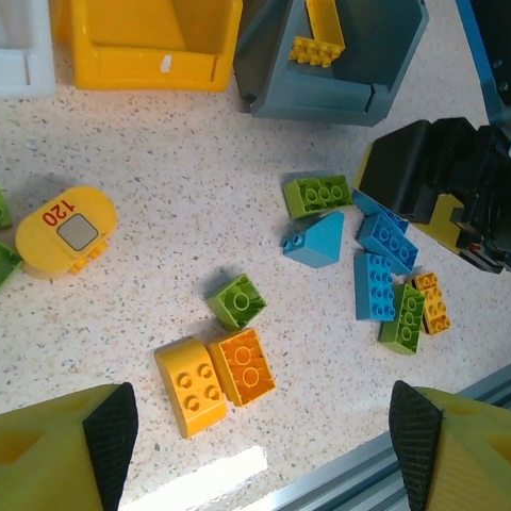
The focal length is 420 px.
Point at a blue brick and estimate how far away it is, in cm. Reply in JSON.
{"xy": [314, 247], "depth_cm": 35.0}
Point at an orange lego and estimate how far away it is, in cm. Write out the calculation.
Pixel: (238, 357)
Edges: (230, 336), (254, 400)
Size in pixels = sqrt((254 - 230)^2 + (400 - 336)^2) = 68 px
Actual size: about 4.8 cm
Depth = focal length * actual size / size in pixels = 420 * 4.8 / 68 = 29.6 cm
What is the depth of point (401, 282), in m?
0.45
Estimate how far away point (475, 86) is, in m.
0.64
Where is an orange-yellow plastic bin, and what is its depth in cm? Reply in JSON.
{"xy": [171, 31], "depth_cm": 35.5}
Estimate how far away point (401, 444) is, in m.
0.09
